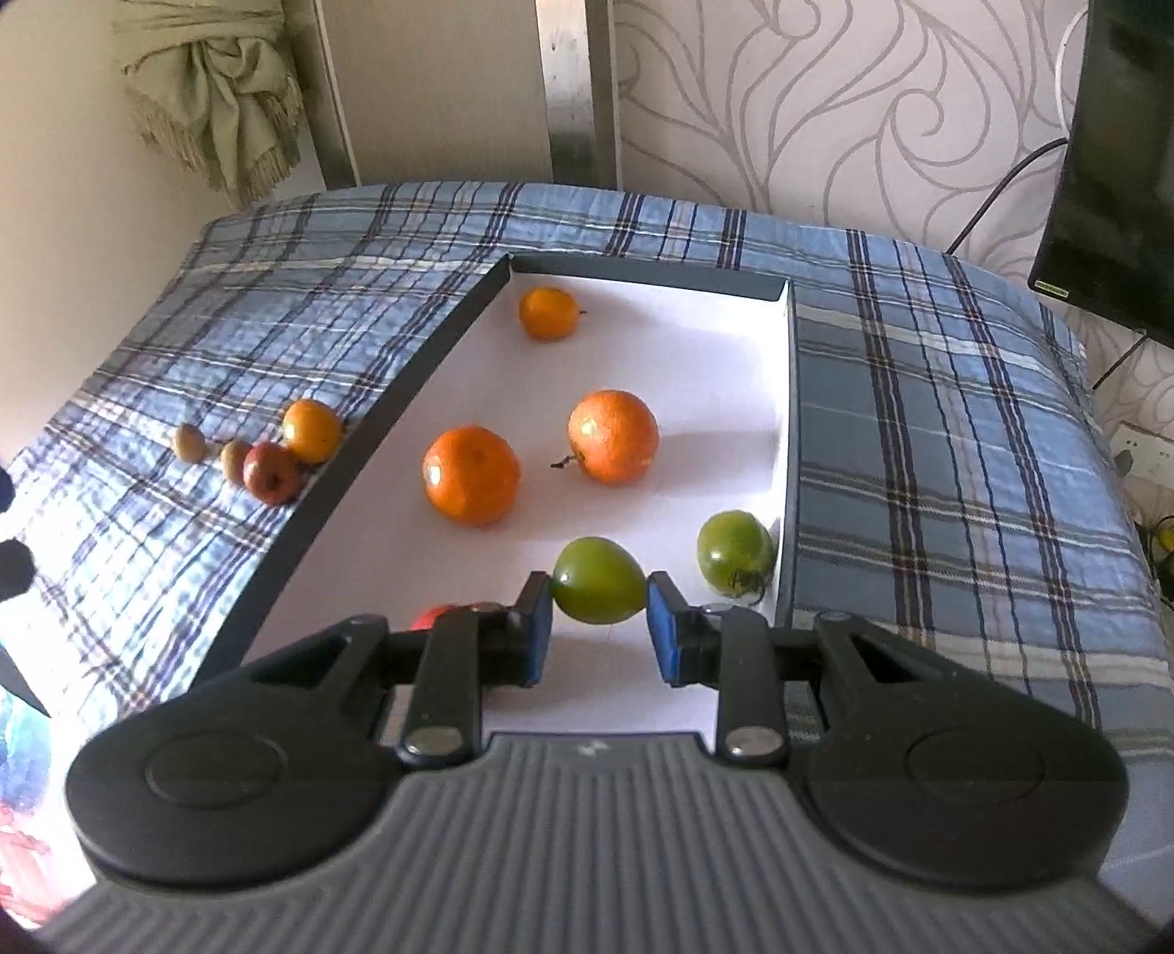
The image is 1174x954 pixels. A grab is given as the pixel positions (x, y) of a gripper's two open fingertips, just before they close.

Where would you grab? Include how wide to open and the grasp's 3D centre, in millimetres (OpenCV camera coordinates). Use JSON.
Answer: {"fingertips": [[163, 462], [226, 442]], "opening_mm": 56, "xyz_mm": [-251, 1, 273]}

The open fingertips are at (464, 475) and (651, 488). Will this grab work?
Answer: No

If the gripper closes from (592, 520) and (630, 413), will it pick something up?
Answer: Yes

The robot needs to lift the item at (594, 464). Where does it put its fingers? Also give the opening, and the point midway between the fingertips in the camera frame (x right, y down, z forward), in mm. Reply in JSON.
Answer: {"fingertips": [[525, 443], [705, 482]], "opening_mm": 82, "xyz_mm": [7, 5, 235]}

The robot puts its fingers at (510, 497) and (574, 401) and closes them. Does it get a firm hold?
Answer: No

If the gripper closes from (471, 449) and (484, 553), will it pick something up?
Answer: Yes

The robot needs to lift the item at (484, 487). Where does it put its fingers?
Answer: [[412, 519], [547, 474]]

